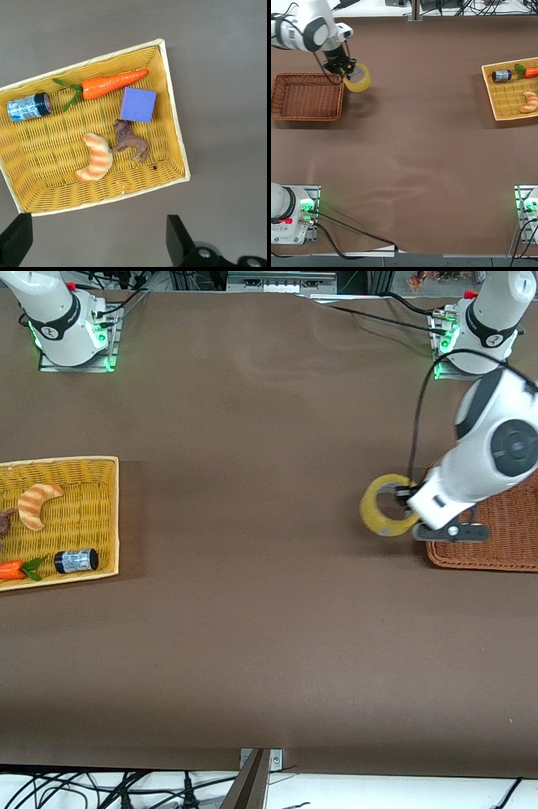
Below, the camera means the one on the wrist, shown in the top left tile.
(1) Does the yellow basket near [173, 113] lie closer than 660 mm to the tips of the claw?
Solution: Yes
